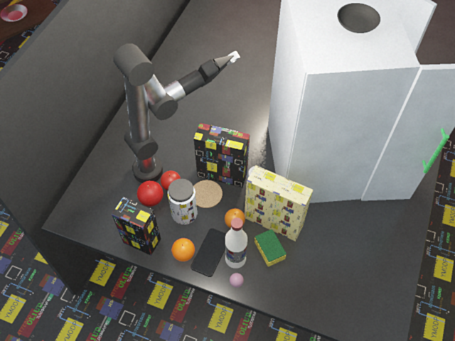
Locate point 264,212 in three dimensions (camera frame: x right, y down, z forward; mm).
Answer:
(106, 123, 1439)

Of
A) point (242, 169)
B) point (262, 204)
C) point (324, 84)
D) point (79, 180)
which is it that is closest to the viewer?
point (324, 84)

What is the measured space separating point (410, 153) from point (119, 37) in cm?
105.7

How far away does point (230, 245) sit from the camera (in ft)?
4.336

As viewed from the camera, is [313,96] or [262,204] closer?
[313,96]

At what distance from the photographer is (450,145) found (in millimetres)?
2499

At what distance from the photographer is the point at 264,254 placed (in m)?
1.422

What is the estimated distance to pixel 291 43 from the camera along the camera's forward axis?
119.3 centimetres

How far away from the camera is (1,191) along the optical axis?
4.529 feet

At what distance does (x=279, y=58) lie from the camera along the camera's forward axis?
4.560 ft

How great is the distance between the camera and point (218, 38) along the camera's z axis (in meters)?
1.966

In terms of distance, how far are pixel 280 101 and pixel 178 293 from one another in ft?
3.396

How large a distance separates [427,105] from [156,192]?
2.611 ft

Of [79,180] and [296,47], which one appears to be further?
[79,180]

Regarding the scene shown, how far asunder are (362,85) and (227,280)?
2.186 feet

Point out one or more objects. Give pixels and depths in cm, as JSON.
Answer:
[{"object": "coaster", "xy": [207, 194], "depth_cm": 157.0}, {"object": "box", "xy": [222, 154], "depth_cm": 146.4}]

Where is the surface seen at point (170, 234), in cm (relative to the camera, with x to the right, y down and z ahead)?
(-17.3, 19.5, 149.7)

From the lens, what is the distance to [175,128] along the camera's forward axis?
5.640 feet
